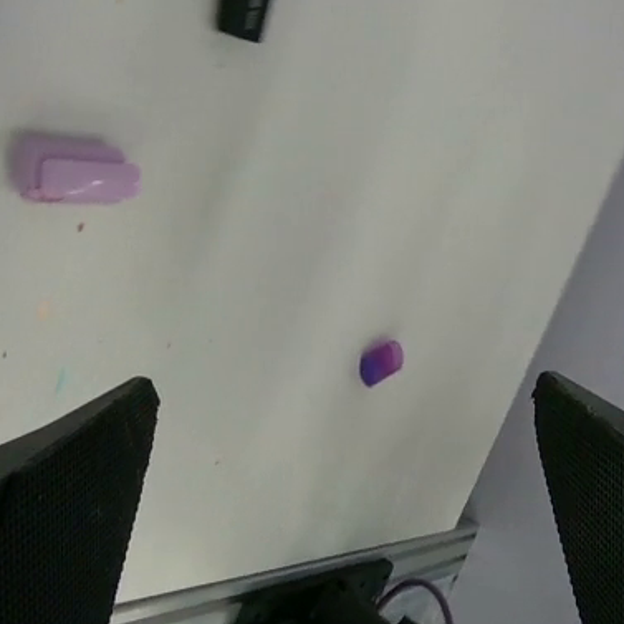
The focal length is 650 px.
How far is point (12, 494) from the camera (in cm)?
8.7
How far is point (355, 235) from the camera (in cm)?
41.2
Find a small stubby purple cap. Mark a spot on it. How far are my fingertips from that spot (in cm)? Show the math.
Where the fingertips would meet: pixel (339, 388), depth ≈ 14.9 cm
Small stubby purple cap: pixel (383, 363), depth ≈ 46.9 cm
Ahead = object depth − fingertip depth = 46.9 − 14.9 = 32.0 cm
Right of the fingertips ≈ 2.8 cm
Down from the fingertips ≈ 2.2 cm
Straight-line distance = √(ahead² + right² + down²) = √(32.0² + 2.8² + 2.2²) = 32.2 cm
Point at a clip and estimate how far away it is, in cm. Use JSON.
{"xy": [75, 171], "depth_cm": 24.9}
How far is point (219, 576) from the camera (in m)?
0.44
